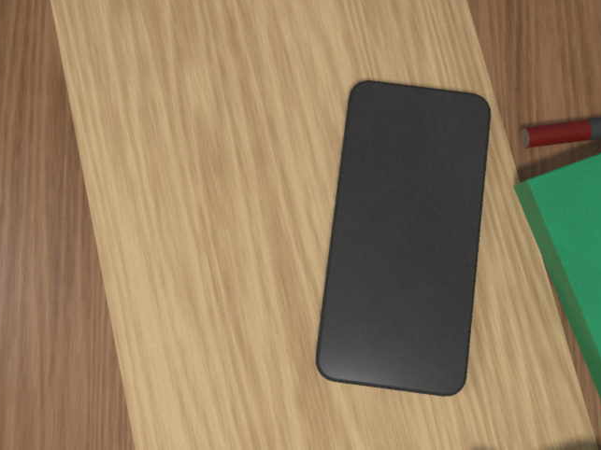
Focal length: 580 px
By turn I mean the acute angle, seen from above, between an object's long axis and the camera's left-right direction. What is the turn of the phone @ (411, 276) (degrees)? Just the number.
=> 82
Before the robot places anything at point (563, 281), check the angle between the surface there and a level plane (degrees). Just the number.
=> 90
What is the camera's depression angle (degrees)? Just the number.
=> 84
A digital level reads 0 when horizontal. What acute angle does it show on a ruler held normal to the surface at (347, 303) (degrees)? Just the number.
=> 90
